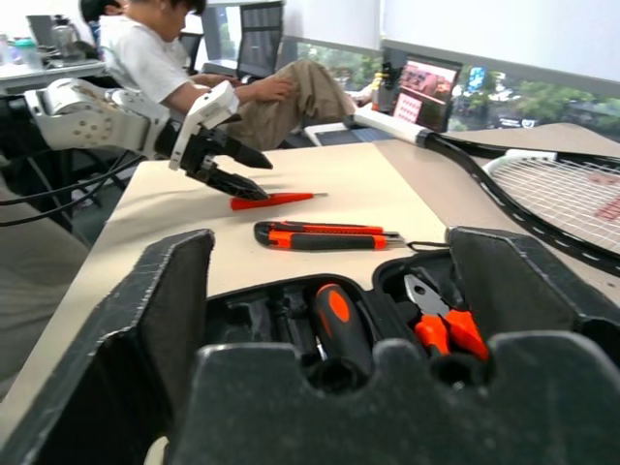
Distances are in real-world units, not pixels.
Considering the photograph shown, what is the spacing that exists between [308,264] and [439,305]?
5.26 inches

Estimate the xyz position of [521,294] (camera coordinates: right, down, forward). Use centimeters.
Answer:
(4.1, 1.2, 7.1)

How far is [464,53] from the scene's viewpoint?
0.925 m

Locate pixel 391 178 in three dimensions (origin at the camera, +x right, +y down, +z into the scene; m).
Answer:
(0.122, -0.070, 0.530)

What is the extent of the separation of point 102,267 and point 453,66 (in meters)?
0.826

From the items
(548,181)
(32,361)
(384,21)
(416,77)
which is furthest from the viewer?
(384,21)

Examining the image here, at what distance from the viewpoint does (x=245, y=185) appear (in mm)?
450

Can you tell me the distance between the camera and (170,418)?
2.73 inches

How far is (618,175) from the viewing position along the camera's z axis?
461 mm

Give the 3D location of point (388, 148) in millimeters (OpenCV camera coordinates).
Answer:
(140, -133, 629)

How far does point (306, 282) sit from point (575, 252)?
25.0 cm

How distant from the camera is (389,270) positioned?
0.314 m

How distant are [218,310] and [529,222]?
12.52 inches

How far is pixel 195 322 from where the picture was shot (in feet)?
0.269

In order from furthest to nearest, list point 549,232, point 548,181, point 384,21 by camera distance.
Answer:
point 384,21 > point 548,181 > point 549,232

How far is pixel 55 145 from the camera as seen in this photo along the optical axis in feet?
1.235

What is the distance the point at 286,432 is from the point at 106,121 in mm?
420

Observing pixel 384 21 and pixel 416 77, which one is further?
pixel 384 21

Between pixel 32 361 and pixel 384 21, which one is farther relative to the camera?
pixel 384 21

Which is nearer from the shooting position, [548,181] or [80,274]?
[80,274]

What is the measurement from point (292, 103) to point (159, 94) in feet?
1.470

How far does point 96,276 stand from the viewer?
1.213 ft

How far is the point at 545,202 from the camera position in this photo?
42.6 centimetres
